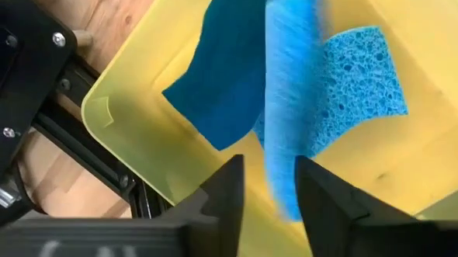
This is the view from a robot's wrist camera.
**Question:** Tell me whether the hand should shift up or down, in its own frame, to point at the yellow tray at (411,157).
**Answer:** Down.

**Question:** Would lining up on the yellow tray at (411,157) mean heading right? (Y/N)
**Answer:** Y

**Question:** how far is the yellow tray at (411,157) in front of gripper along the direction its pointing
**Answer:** About 8.5 cm.

